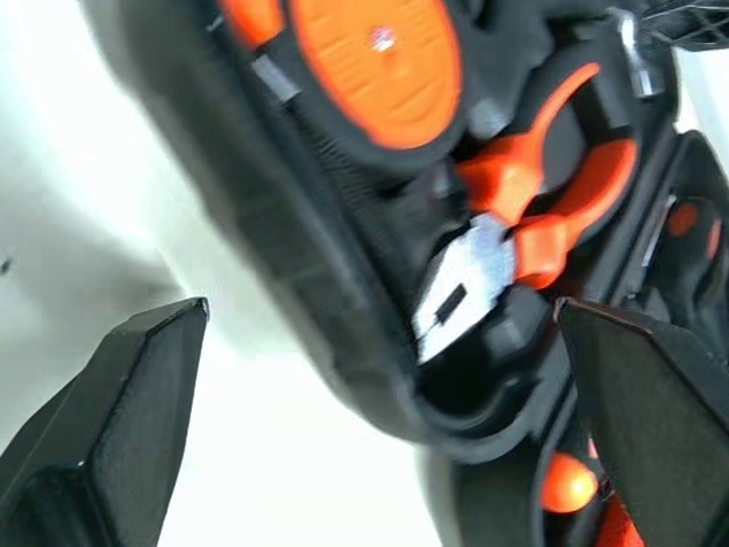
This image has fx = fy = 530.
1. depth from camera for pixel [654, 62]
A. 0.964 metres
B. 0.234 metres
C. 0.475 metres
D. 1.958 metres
B
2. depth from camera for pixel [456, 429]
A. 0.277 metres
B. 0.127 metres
B
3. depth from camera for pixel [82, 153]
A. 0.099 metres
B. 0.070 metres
A
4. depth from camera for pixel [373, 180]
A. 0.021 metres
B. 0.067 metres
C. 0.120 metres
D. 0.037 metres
C
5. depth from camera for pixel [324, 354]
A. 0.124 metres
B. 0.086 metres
A
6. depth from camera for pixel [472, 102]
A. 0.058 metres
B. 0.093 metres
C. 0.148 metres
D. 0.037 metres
C
